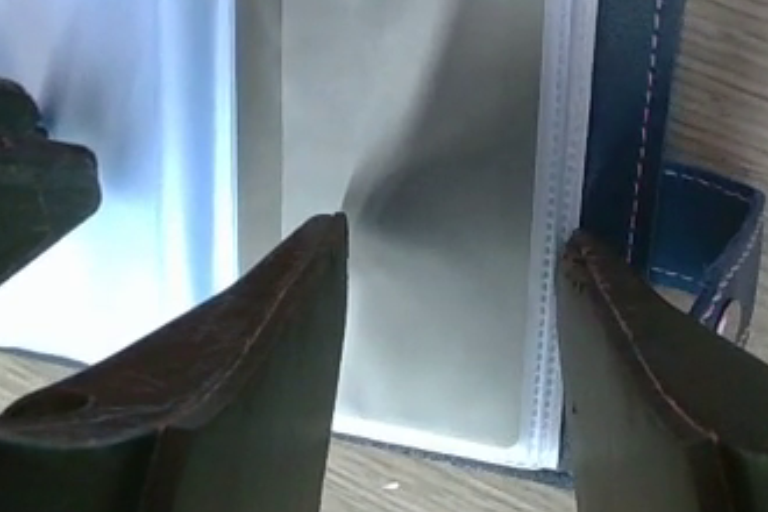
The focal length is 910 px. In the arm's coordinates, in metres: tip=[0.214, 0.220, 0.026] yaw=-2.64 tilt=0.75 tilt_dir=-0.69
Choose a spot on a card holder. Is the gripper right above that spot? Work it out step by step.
Card holder: at (422, 54)
Where the gripper would land: (459, 236)
Error right in the picture ≈ -0.007 m
Error up in the picture ≈ 0.031 m
Picture right, in the arm's axes = (cos(yaw), sin(yaw)) = (cos(-2.64), sin(-2.64)) = (-0.877, -0.481)
Picture up, in the arm's axes = (-sin(yaw), cos(yaw)) = (0.481, -0.877)
Move = error right × picture right + error up × picture up = -0.007 × (-0.877, -0.481) + 0.031 × (0.481, -0.877) = (0.021, -0.024) m
Target = tip + move = (0.214, 0.220) + (0.021, -0.024) = (0.235, 0.196) m
Distance to move = √(0.021² + (-0.024)²) = 0.032 m
Lined up (within 0.02 m)? 0.032 ≥ 0.02, so no
